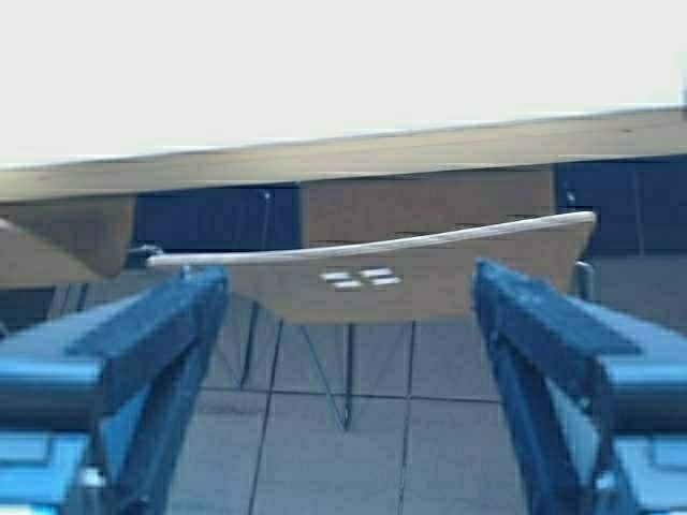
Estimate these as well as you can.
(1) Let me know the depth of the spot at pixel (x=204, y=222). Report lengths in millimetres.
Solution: 1515 millimetres
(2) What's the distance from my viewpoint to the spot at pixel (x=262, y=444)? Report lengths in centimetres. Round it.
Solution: 129 centimetres
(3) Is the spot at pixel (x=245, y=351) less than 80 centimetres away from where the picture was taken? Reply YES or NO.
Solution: NO
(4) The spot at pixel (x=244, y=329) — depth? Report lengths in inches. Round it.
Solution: 55 inches
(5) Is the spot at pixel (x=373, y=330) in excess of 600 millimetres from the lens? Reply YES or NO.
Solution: YES
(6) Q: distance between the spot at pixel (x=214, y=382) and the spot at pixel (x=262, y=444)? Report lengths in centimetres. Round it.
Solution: 16 centimetres
